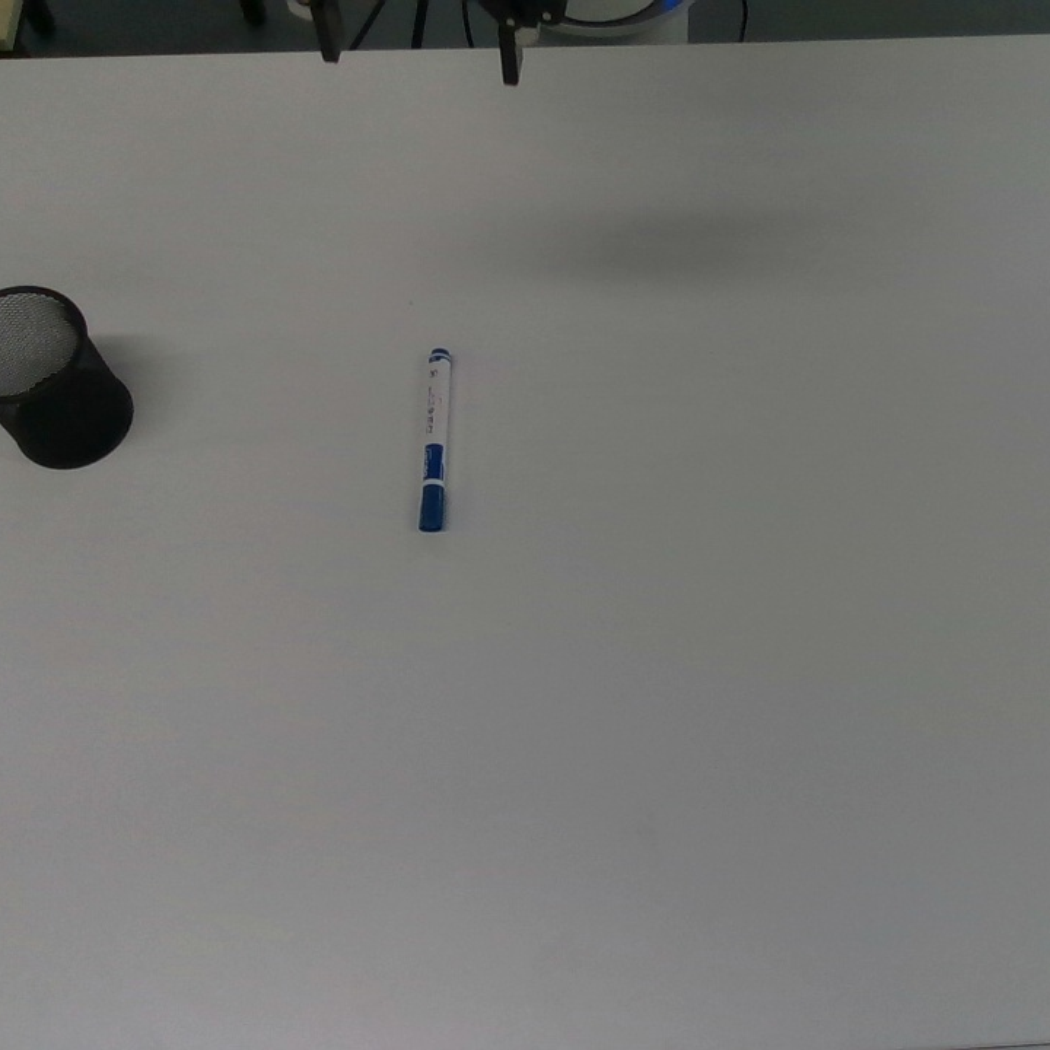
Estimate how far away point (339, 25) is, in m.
0.662
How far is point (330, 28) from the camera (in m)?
0.649
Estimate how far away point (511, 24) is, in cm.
62.7
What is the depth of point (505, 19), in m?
0.625
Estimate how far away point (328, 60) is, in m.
0.661
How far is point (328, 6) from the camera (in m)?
0.644
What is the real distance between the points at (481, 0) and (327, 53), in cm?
9.5
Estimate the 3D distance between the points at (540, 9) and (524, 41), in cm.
2.9
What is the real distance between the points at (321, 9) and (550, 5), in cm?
11.6
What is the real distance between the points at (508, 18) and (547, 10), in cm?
2.0
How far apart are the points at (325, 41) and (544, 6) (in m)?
0.119
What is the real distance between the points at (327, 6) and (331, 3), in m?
0.007
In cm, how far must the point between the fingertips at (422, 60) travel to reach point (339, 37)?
4.3
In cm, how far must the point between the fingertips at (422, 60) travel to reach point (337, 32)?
4.4
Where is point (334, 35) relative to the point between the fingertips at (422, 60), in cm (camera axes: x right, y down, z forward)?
-4.1, -0.8, -1.2
